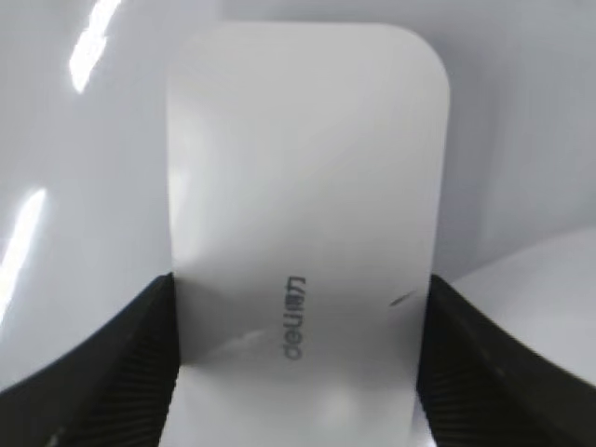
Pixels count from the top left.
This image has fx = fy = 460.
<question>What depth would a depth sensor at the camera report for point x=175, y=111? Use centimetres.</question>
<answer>I'd say 10.0 cm.</answer>
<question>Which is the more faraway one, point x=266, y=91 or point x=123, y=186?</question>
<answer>My answer is point x=123, y=186.</answer>
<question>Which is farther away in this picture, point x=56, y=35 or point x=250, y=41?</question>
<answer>That's point x=56, y=35.</answer>
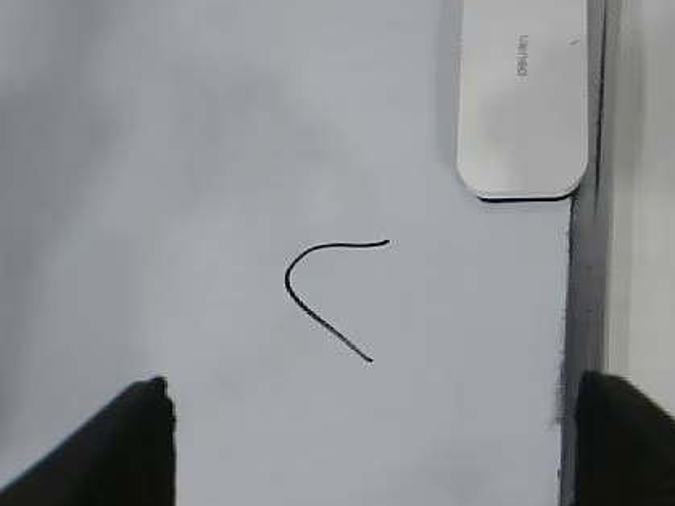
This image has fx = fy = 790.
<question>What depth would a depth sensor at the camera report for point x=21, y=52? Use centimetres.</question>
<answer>I'd say 48.8 cm.</answer>
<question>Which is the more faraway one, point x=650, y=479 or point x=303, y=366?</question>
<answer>My answer is point x=303, y=366.</answer>
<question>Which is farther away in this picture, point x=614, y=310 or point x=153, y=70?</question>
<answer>That's point x=153, y=70.</answer>
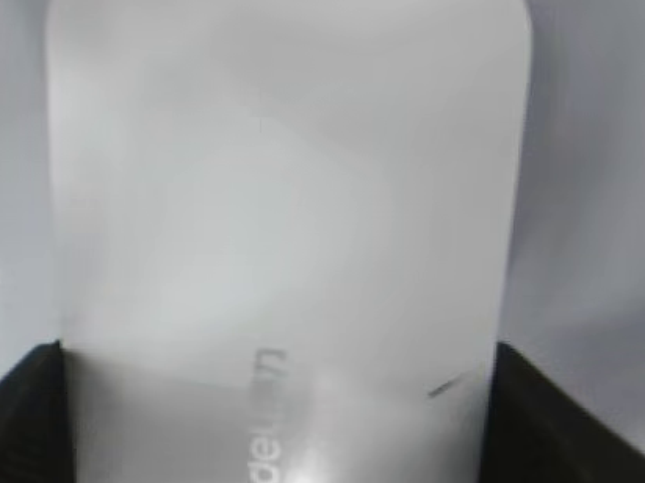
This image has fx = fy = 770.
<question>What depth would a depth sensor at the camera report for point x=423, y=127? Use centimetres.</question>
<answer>I'd say 9.6 cm.</answer>
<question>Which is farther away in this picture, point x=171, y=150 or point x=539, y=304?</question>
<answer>That's point x=539, y=304.</answer>
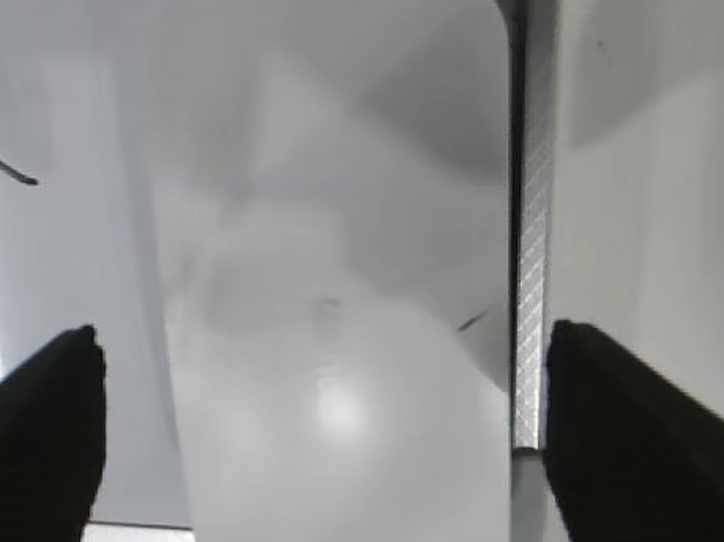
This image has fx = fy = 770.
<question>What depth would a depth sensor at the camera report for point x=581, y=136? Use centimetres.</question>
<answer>I'd say 15.1 cm.</answer>
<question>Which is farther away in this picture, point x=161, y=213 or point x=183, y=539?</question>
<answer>That's point x=183, y=539.</answer>
